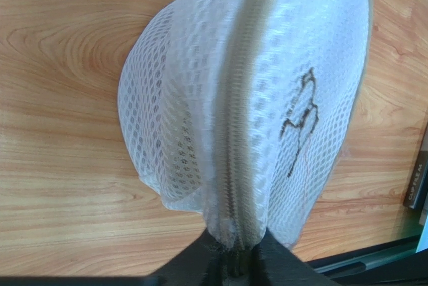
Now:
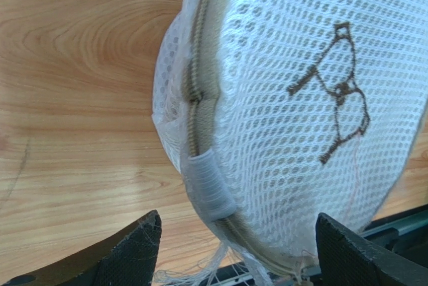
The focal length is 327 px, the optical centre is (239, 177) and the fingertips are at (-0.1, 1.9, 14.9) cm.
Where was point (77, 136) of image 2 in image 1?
[51, 139]
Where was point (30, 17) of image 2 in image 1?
[18, 16]
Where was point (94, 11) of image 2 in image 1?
[84, 19]
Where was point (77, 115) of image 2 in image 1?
[53, 118]
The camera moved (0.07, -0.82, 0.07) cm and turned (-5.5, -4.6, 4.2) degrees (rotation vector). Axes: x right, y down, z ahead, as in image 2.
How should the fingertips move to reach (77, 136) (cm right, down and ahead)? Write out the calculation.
Match in image 1: (51, 139)
Lens distortion: small
Without the rotation = (51, 139) rotated by (5.5, 4.6, -4.2) degrees = (79, 122)
Shift in y = 122 - 136 = -14 px
Pixels from centre = 122 - 177 = -55 px
Depth = (focal length * move down - pixels from centre * move ahead) / shift = (327 * (-0.82) - (-55) * 0.07) / (-14) = (-268.14 - (-3.85)) / (-14) = -264.29 / (-14) = 18.9 cm
Right of the camera = (x - centre x) * depth / focal length = (77 - 239) * 18.9 / 327 = -9.4 cm
Down from the camera = (y - centre y) * depth / focal length = (136 - 177) * 18.9 / 327 = -2.4 cm
From the fingertips = (right, down, depth) - fingertips = (-9.4, -2.4, 18.9) - (-0.1, 1.9, 14.9) = (-9.3, -4.3, 4.0) cm
Between the fingers? no
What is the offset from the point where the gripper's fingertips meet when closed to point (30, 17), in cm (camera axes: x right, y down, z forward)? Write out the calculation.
Match in image 1: (18, 16)
Lens distortion: small
Without the rotation = (18, 16) rotated by (5.5, 4.6, -4.2) degrees = (33, 1)
Shift in y = 1 - 17 = -16 px
Pixels from centre = 1 - 177 = -176 px
Depth = (focal length * move down - pixels from centre * move ahead) / shift = (327 * (-0.82) - (-176) * 0.07) / (-16) = (-268.14 - (-12.32)) / (-16) = -255.82 / (-16) = 16.0 cm
Right of the camera ≈ -10.4 cm
Down from the camera ≈ -7.9 cm
From the fingertips = (right, down, depth) - fingertips = (-10.4, -7.9, 16.0) - (-0.1, 1.9, 14.9) = (-10.3, -9.8, 1.1) cm
Between the fingers? no
